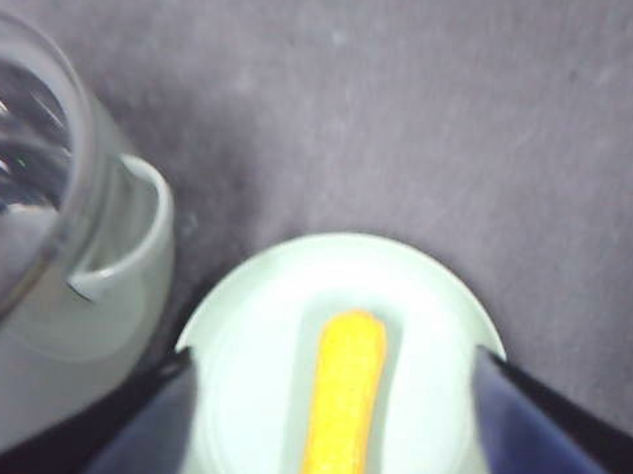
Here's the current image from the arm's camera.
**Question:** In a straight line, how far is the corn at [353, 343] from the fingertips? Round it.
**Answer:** 20 centimeters.

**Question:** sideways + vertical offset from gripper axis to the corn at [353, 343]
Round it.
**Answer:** 1 centimeter right / 10 centimeters down.

